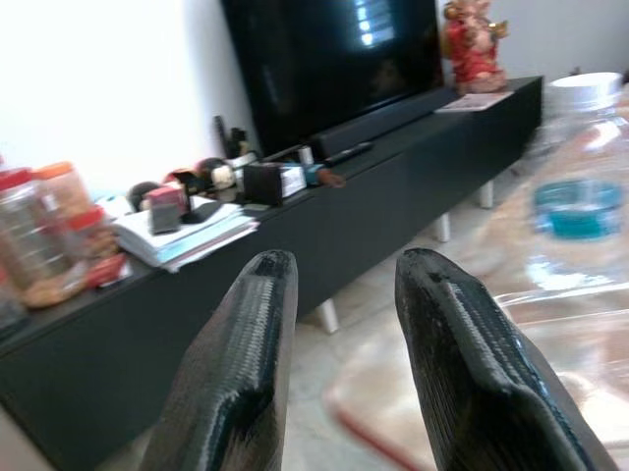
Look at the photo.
(1) what is distance between the spot at (219, 224) and the spot at (360, 411)
I need it in millimeters.
Solution: 696 millimetres or so.
(2) depth from camera for the spot at (361, 396)
I need it in millimeters.
Solution: Roughly 236 millimetres.
(3) Find the real distance, not the image one, between the spot at (15, 207) and the spot at (603, 358). I need it in millimeters.
Solution: The distance is about 907 millimetres.
(4) Determine the additional camera distance of the spot at (219, 224) over the spot at (603, 358). I need it in millimeters.
Solution: The gap is 655 millimetres.
